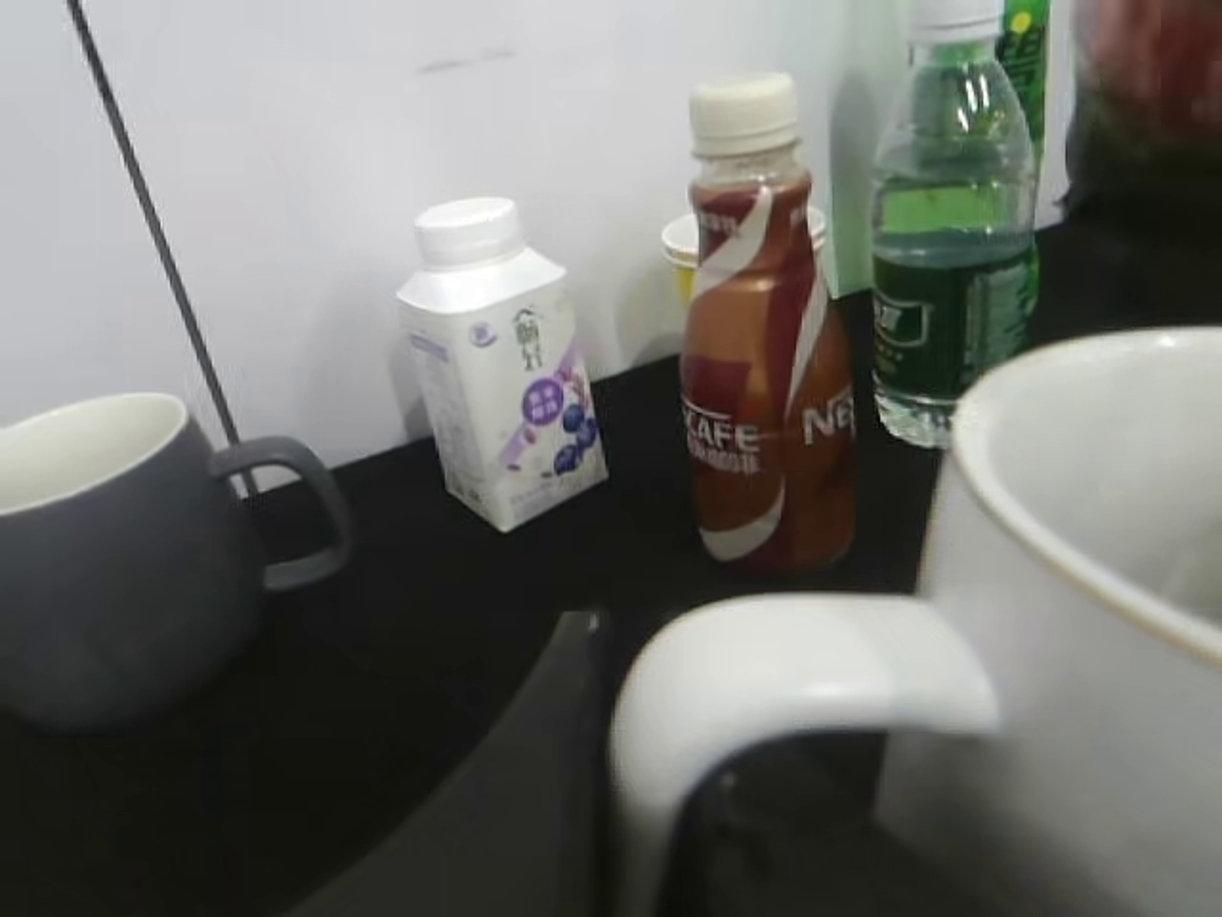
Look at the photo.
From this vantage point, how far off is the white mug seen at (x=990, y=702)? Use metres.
Around 0.073 m

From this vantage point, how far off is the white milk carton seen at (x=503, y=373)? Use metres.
Around 0.356 m

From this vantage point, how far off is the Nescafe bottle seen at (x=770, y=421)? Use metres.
Around 0.295 m

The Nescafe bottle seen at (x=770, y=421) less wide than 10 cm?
Yes

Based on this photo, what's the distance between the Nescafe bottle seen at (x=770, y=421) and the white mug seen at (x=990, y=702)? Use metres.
Around 0.225 m

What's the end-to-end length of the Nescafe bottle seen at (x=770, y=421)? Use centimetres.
Around 15.5 cm

